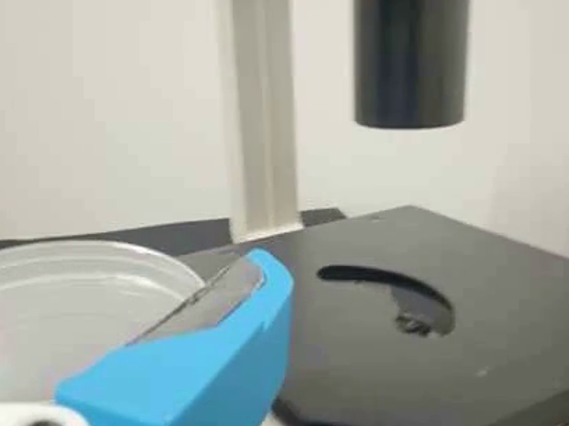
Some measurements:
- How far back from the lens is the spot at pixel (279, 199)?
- 371 mm
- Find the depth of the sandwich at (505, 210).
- Not found
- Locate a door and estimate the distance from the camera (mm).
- Door not visible
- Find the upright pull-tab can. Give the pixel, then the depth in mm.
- No upright pull-tab can visible
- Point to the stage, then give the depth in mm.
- (486, 337), 239 mm
